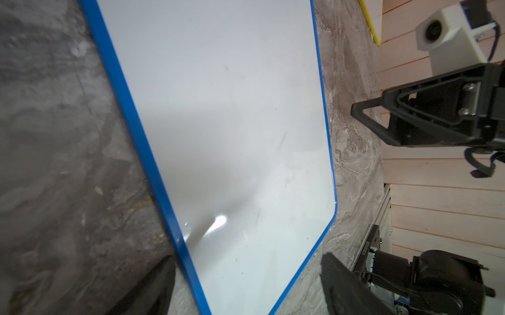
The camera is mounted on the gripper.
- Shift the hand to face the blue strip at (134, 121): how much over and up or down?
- Left: 0.054m and up: 0.066m.
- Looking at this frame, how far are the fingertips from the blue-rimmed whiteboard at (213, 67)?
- 0.110m.
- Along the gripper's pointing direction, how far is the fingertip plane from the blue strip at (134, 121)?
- 0.021m.
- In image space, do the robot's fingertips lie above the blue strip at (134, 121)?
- No.
